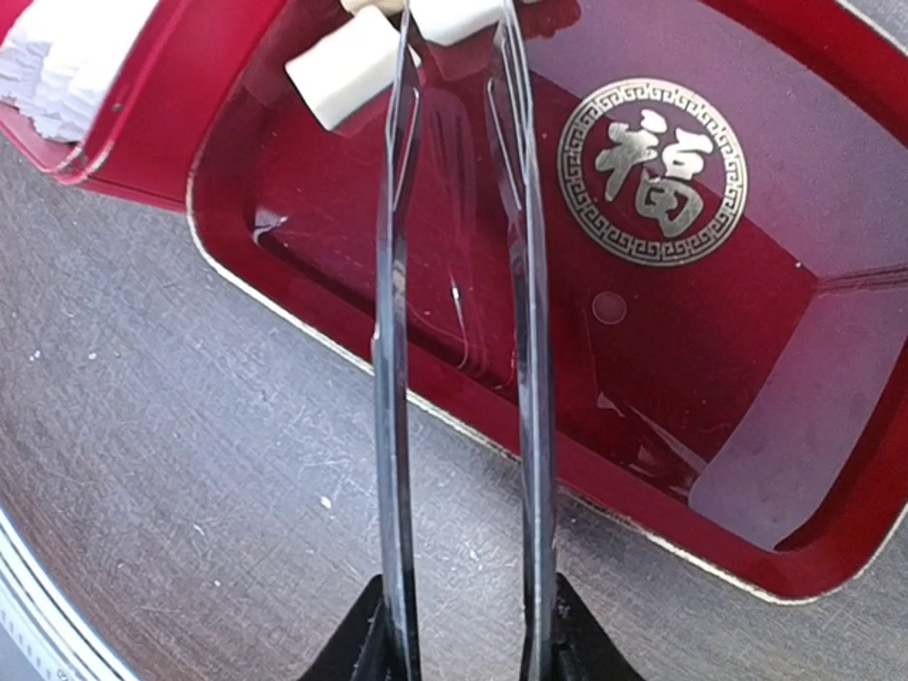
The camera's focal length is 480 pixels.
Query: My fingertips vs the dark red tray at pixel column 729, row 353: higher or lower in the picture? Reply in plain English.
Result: In the picture, the fingertips appear lower than the dark red tray at pixel column 729, row 353.
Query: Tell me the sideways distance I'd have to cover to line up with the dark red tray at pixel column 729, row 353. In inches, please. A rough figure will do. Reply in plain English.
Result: The lateral offset of the dark red tray at pixel column 729, row 353 from the gripper fingertips is 3 inches right.
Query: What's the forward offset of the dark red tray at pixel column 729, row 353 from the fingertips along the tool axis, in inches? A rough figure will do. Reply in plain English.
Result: In the gripper's forward direction, the gap from the tips to the dark red tray at pixel column 729, row 353 measures 2 inches.
